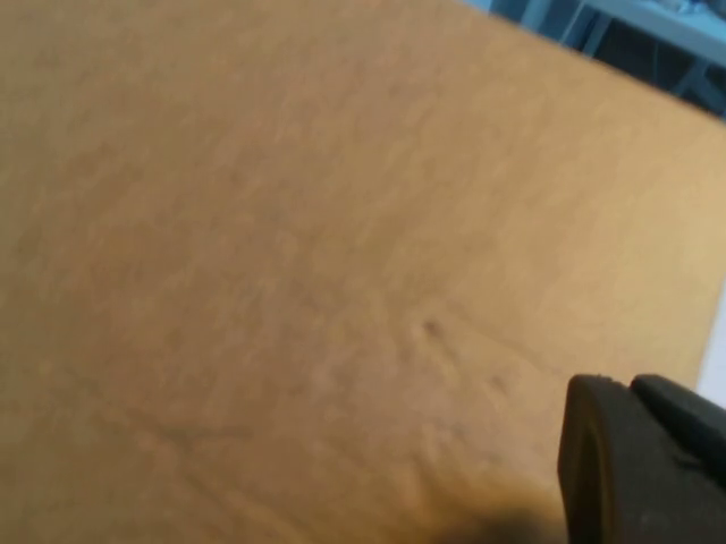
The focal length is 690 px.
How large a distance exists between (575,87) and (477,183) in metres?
0.079

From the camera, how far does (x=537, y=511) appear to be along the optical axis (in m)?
0.136

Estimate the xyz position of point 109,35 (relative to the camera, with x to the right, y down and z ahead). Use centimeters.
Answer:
(-7.8, -7.4, 21.2)

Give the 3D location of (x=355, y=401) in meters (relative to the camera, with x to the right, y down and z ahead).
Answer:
(-0.002, 0.026, 0.143)

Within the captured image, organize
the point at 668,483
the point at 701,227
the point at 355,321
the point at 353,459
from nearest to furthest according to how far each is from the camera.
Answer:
the point at 668,483 < the point at 353,459 < the point at 355,321 < the point at 701,227

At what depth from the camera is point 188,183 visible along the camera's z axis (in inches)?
6.94

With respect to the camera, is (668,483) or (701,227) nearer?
(668,483)

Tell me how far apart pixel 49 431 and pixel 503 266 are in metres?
0.112

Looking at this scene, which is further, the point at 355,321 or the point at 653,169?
the point at 653,169

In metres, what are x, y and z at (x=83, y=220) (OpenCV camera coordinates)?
(-0.065, -0.013, 0.160)

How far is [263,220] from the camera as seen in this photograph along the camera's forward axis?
17.3 cm

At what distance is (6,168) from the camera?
0.545 feet

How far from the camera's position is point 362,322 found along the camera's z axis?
0.158 m

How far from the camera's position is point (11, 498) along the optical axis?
116mm

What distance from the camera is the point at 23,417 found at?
0.414 feet

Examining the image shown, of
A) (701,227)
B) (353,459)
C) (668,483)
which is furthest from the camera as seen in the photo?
(701,227)

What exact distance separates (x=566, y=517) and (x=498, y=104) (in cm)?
15.5

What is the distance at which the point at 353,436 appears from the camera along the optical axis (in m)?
0.138

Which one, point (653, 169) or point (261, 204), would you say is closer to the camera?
point (261, 204)

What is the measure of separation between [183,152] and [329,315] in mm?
64

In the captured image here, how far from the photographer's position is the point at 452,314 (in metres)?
0.166

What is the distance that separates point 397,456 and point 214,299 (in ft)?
0.173

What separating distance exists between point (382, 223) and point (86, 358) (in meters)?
0.080
